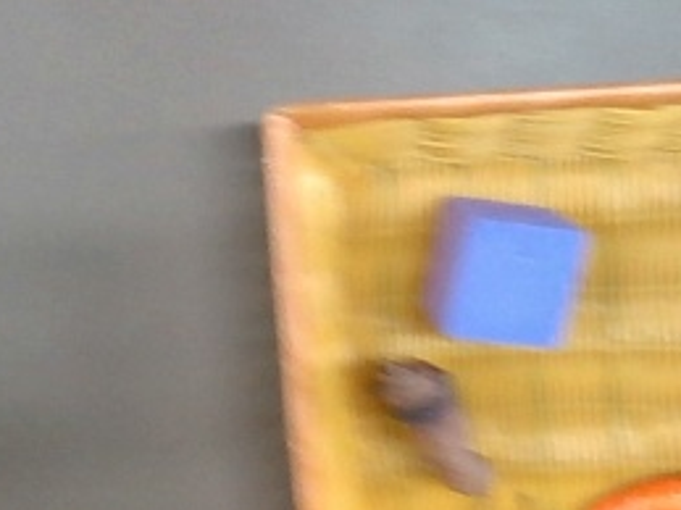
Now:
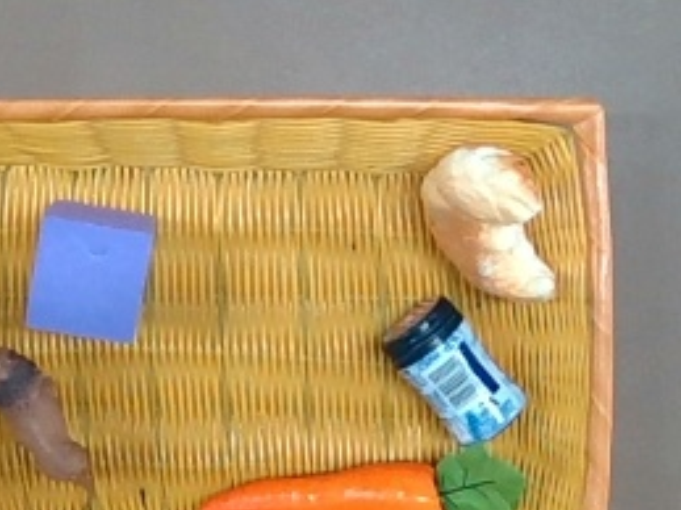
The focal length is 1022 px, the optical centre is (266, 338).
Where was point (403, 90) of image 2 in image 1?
out of view
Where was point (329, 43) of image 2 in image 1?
out of view
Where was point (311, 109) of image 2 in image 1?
out of view
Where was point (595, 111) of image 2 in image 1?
out of view
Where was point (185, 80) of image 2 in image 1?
[573, 58]
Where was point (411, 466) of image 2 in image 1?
out of view
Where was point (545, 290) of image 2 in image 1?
out of view
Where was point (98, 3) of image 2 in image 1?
out of view
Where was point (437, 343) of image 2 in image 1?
out of view
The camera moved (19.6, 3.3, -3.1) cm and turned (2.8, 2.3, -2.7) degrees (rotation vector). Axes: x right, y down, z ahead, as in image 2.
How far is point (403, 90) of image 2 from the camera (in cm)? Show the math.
In image 1: out of view, so can't triangulate
Estimated depth: about 58.8 cm
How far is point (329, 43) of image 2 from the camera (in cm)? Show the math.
In image 1: out of view, so can't triangulate
Estimated depth: about 58.5 cm
